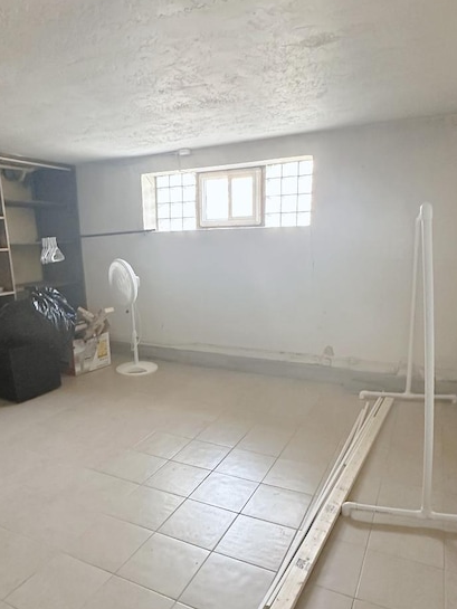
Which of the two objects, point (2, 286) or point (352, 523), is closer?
point (352, 523)

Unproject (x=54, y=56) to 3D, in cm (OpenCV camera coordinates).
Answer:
(-78, -107, 193)

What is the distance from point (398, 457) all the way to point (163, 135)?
9.77 feet

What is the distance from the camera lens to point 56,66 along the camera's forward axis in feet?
6.69

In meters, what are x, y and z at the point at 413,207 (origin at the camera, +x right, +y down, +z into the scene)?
(1.43, -0.72, 3.39)

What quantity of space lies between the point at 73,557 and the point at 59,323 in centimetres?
230

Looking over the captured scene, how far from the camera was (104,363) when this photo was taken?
4.30 m

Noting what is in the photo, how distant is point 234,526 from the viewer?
185cm

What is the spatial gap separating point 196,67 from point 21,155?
9.03 ft

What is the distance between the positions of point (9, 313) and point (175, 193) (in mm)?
2101

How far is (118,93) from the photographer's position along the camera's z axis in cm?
246

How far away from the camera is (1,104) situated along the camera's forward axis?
2.57 meters

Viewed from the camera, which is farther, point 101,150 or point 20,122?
point 101,150

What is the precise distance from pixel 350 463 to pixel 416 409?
3.53ft

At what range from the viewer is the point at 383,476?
227 centimetres

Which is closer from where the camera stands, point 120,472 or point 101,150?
point 120,472

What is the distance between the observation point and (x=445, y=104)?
2982mm

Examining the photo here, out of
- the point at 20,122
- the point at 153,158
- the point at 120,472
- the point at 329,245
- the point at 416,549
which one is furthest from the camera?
the point at 153,158

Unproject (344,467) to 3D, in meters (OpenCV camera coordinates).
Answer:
(0.67, 0.97, 2.32)

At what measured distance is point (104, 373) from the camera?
409cm

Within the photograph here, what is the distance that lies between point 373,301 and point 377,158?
3.70 feet

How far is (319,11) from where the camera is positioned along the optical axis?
170 cm

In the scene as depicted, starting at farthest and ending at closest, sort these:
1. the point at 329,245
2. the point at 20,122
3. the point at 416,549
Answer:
the point at 329,245
the point at 20,122
the point at 416,549
